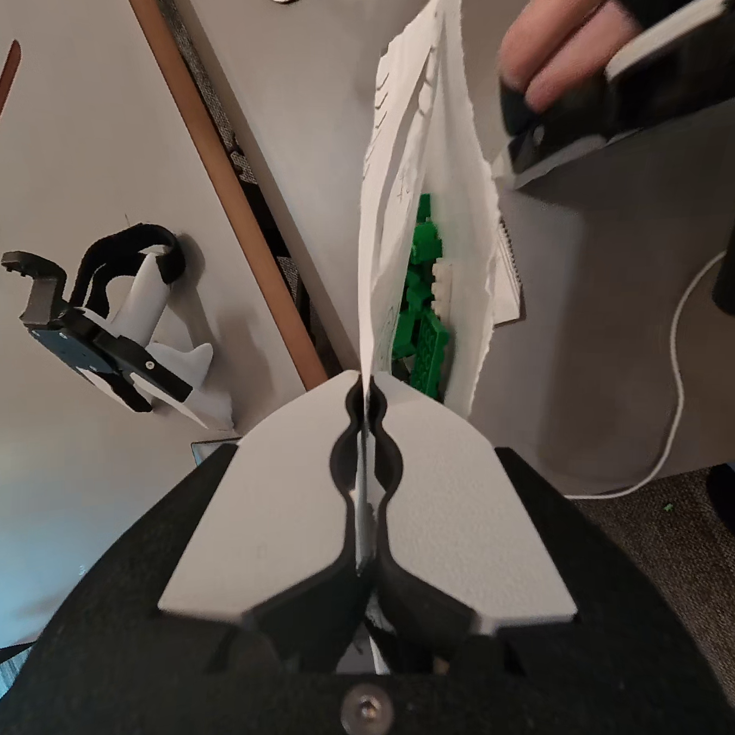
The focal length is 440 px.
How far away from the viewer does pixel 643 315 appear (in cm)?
25.8

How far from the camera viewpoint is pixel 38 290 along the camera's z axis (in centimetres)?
30.1

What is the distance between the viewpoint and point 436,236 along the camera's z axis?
0.136 metres

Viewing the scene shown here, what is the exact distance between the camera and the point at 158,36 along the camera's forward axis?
0.377m

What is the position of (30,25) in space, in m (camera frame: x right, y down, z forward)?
(-0.320, -0.320, 0.445)

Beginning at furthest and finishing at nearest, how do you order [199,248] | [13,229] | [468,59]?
1. [13,229]
2. [199,248]
3. [468,59]

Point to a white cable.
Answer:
(675, 365)

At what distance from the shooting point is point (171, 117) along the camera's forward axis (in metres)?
0.363

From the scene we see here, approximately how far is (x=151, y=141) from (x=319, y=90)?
14.7 centimetres

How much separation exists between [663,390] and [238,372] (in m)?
0.300

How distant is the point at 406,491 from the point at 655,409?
0.788 ft

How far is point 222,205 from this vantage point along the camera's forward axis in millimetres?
349

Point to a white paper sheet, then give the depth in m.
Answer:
(396, 179), 0.114 m

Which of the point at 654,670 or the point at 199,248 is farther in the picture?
the point at 199,248

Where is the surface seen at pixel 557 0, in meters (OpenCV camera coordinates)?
(0.068, -0.130, 0.172)

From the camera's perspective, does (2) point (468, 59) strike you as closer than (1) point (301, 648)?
No

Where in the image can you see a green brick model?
[425,297]

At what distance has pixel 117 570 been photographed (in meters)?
0.066

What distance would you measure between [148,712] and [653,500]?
1.076 metres

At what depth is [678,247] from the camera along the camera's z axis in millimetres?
247
